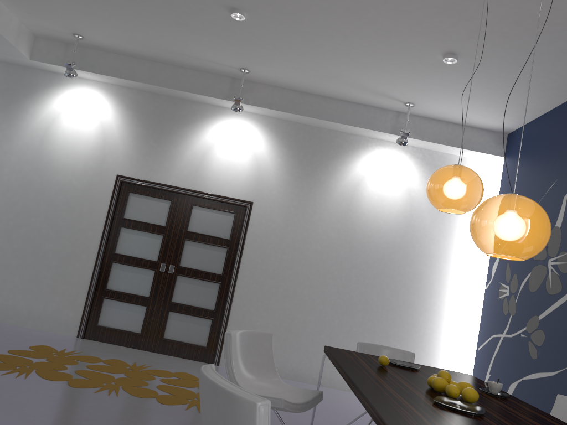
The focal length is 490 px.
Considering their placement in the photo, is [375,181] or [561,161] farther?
[375,181]

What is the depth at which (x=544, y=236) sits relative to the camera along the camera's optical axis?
2224 millimetres

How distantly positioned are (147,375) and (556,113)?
16.3ft

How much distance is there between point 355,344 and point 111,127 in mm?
4134

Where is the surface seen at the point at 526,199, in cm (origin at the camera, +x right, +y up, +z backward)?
(113, 6, -228)

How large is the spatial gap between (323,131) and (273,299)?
88.7 inches

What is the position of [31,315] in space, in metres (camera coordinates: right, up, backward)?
(-3.07, -1.25, -5.98)

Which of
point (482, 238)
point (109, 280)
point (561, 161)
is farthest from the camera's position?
point (109, 280)

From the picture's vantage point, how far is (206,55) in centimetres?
559

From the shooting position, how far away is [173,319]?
19.9ft

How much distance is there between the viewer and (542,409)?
14.2ft

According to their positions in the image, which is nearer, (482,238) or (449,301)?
(482,238)

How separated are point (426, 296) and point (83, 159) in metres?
4.67

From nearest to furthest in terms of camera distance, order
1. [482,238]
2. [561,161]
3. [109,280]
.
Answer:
1. [482,238]
2. [561,161]
3. [109,280]

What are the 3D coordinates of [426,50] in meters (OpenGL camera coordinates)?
(1.31, 1.49, -4.50)

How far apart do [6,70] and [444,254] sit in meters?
6.10

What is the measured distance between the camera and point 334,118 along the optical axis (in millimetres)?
6098

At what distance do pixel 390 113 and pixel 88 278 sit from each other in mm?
4264

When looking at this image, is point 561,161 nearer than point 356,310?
Yes

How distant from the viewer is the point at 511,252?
7.40 ft

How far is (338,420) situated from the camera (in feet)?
15.2

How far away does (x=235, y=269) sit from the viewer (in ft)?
20.1

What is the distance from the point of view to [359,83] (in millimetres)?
5535
